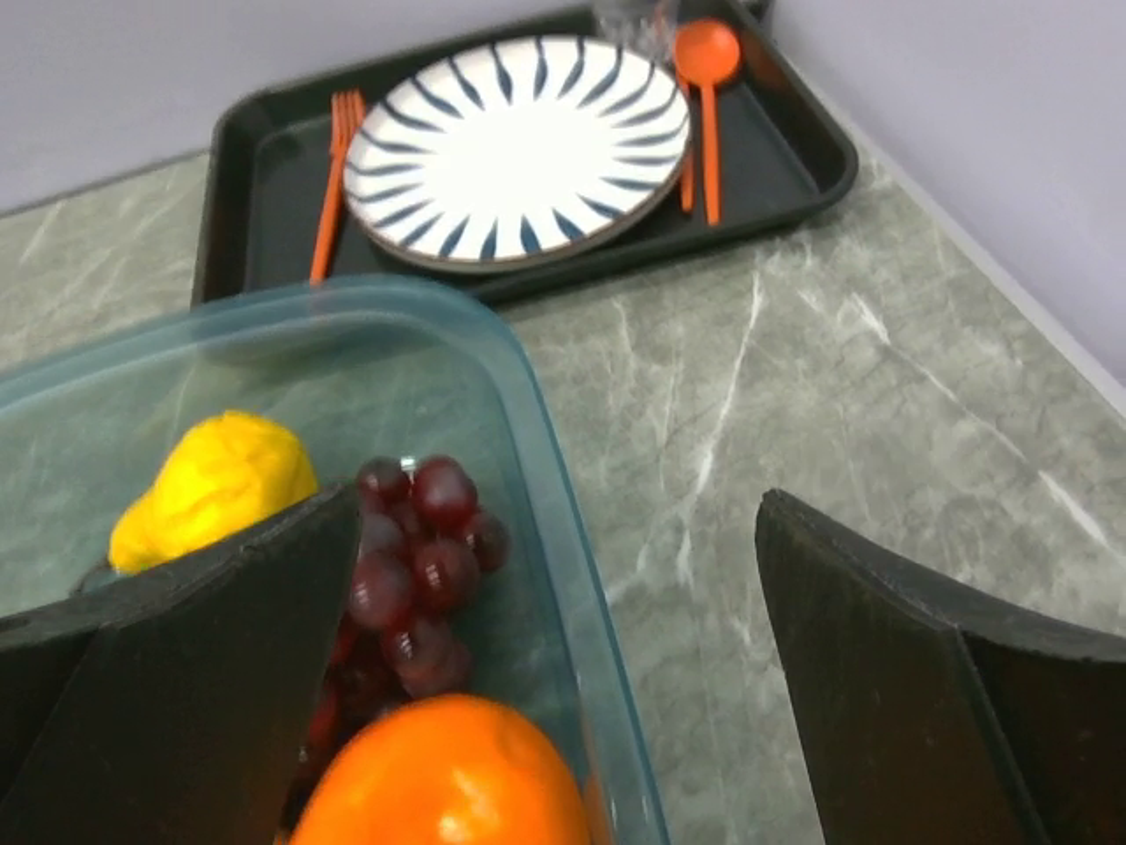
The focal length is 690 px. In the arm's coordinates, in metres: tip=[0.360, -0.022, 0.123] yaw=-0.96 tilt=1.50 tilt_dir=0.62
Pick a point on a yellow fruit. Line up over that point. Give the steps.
Yellow fruit: pixel (240, 467)
Spot straight below the gripper: (583, 580)
Gap right in the image ≈ -0.124 m
Gap up in the image ≈ 0.054 m
Image right, in the arm's axes = (cos(yaw), sin(yaw)) = (cos(-0.96), sin(-0.96)) = (0.574, -0.819)
Image up, in the arm's axes = (-sin(yaw), cos(yaw)) = (0.819, 0.574)
Move = gap right · image right + gap up · image up = -0.124 · (0.574, -0.819) + 0.054 · (0.819, 0.574) = (-0.027, 0.133) m
Goal = tip + move = (0.360, -0.022) + (-0.027, 0.133) = (0.333, 0.111) m
Length of the move = √((-0.027)² + 0.133²) = 0.136 m
Lined up before the move (within 0.02 m)? 0.136 ≥ 0.02, so no
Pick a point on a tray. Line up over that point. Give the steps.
Tray: pixel (787, 157)
Spot straight below the gripper: (583, 580)
Gap right in the image ≈ 0.103 m
Gap up in the image ≈ 0.266 m
Image right, in the arm's axes = (cos(yaw), sin(yaw)) = (cos(-0.96), sin(-0.96)) = (0.574, -0.819)
Image up, in the arm's axes = (-sin(yaw), cos(yaw)) = (0.819, 0.574)
Move = gap right · image right + gap up · image up = 0.103 · (0.574, -0.819) + 0.266 · (0.819, 0.574) = (0.277, 0.068) m
Goal = tip + move = (0.360, -0.022) + (0.277, 0.068) = (0.637, 0.046) m
Length of the move = √(0.277² + 0.068²) = 0.285 m
Lined up before the move (within 0.02 m)? 0.285 ≥ 0.02, so no
